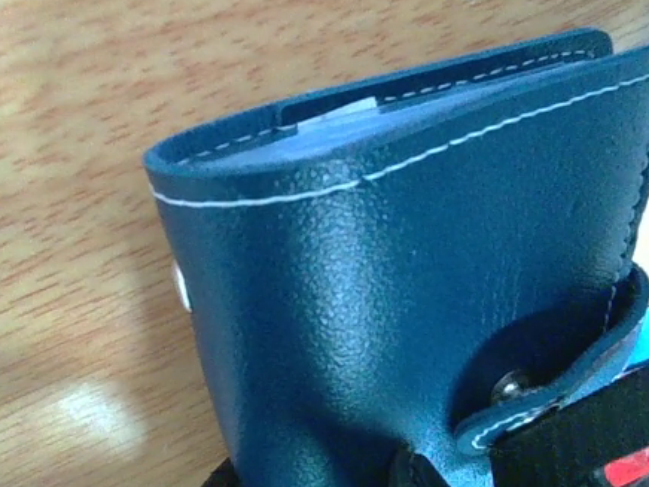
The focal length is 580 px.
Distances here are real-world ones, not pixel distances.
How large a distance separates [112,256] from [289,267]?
2.7 centimetres

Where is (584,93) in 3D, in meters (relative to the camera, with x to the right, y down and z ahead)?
(0.033, -0.019, 0.076)

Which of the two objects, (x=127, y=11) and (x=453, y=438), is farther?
(x=453, y=438)

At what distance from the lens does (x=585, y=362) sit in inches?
3.88

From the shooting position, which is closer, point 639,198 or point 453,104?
point 453,104

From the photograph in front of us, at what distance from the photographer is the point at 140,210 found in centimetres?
7.3

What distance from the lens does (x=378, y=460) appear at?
0.08 m

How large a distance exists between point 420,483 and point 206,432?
0.112ft

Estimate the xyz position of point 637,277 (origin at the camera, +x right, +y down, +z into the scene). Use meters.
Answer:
(0.055, 0.006, 0.103)

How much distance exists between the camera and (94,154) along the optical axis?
0.07 m

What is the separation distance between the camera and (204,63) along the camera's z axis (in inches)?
2.78

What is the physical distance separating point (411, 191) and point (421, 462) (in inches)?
1.73

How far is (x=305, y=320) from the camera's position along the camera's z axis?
64 mm

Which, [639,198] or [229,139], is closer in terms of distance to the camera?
[229,139]

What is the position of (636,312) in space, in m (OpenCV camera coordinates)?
(0.055, 0.012, 0.103)

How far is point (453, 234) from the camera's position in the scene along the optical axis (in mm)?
72

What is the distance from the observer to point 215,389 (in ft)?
0.24

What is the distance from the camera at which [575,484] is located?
0.290ft

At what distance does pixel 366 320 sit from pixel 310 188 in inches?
0.74

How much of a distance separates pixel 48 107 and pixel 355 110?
36mm

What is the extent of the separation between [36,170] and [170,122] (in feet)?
0.05
